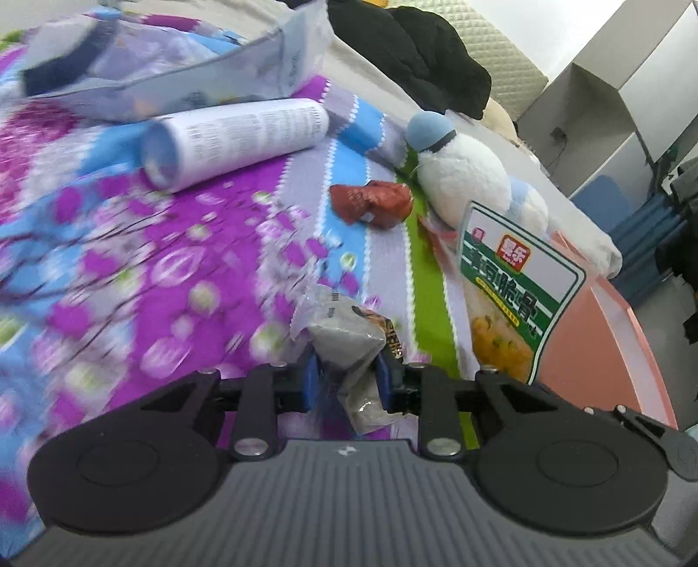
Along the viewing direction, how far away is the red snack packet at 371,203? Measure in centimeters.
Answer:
Roughly 29.4 centimeters.
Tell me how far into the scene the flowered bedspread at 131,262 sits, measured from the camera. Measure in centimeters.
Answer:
15.4 centimeters or so.
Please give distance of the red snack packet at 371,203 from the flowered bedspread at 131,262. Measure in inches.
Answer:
Somewhere around 8.2 inches.
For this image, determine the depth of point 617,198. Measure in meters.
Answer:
About 1.399 meters from the camera.
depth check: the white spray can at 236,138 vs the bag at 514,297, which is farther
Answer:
I'd go with the white spray can.
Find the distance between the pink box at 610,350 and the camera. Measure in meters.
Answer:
That's 0.211 meters.
